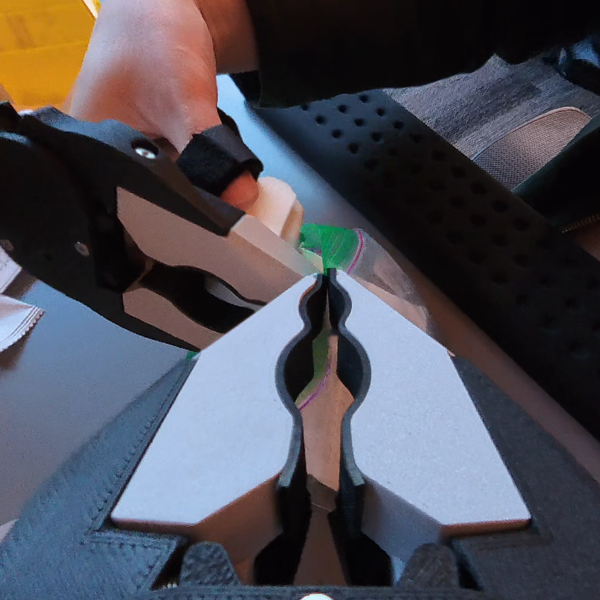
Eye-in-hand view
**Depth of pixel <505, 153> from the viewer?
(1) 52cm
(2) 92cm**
(1)

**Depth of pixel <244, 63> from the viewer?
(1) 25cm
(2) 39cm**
(1)

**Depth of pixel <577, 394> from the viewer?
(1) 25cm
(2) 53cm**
(1)

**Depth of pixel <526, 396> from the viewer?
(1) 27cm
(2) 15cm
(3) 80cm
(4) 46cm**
(1)

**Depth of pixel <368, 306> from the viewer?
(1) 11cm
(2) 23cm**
(1)

